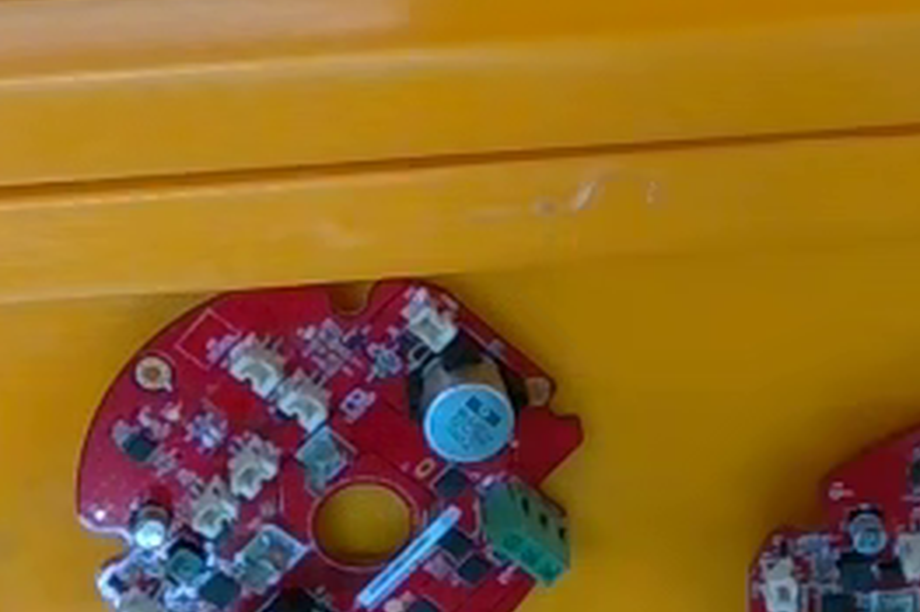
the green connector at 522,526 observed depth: 26 centimeters
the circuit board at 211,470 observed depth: 26 centimeters
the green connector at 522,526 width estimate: 2 centimeters
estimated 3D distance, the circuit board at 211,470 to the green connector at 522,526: 6 centimeters
